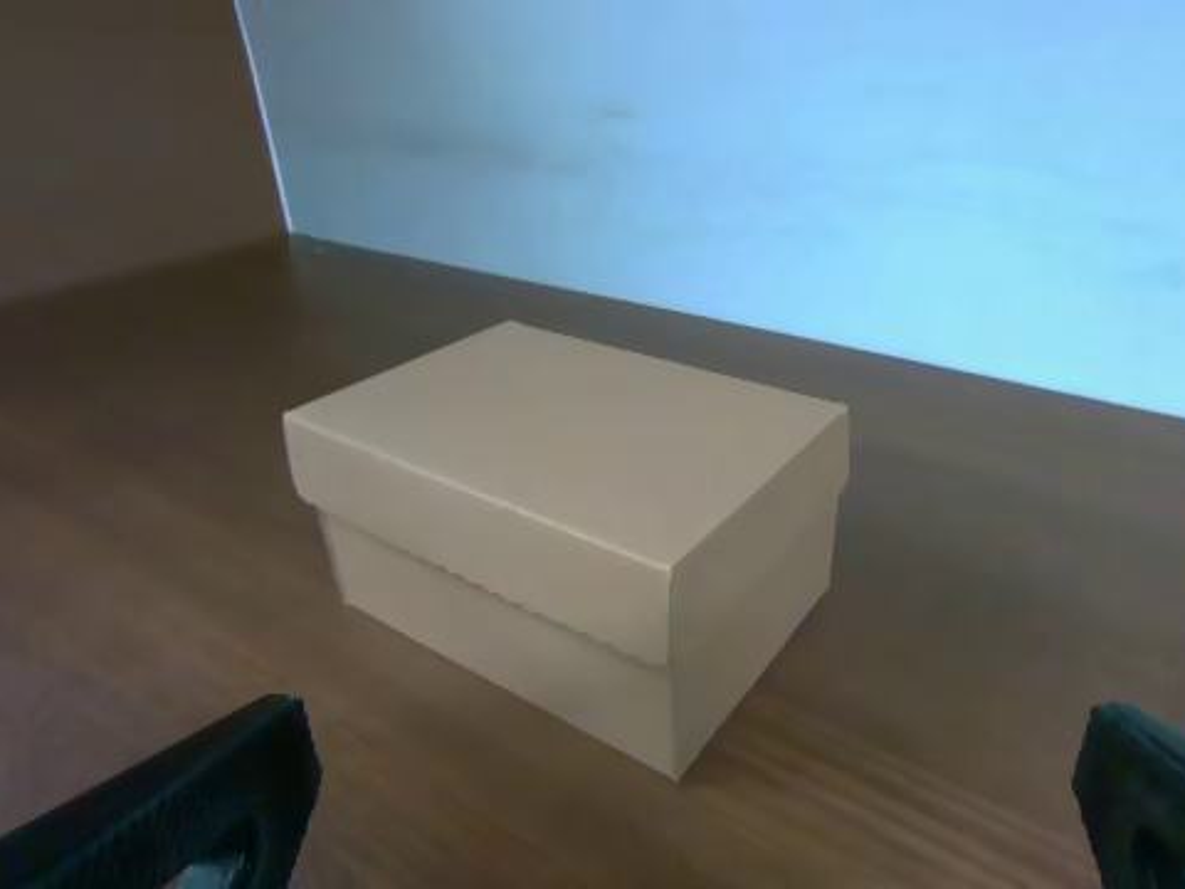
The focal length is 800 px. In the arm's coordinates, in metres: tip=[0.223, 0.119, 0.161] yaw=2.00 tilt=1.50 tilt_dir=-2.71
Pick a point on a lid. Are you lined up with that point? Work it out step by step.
Lid: at (544, 458)
Going straight down, the gripper lands: below the image
Offset right in the image ≈ -0.059 m
Offset up in the image ≈ 0.193 m
Image right, in the arm's axes = (cos(yaw), sin(yaw)) = (cos(2.00), sin(2.00)) = (-0.416, 0.909)
Image up, in the arm's axes = (-sin(yaw), cos(yaw)) = (-0.909, -0.416)
Move = offset right * image right + offset up * image up = -0.059 * (-0.416, 0.909) + 0.193 * (-0.909, -0.416) = (-0.151, -0.134) m
Goal = tip + move = (0.223, 0.119) + (-0.151, -0.134) = (0.072, -0.015) m
Length of the move = sqrt((-0.151)^2 + (-0.134)^2) = 0.202 m
Lined up (within 0.02 m)? 0.202 >= 0.02, so no
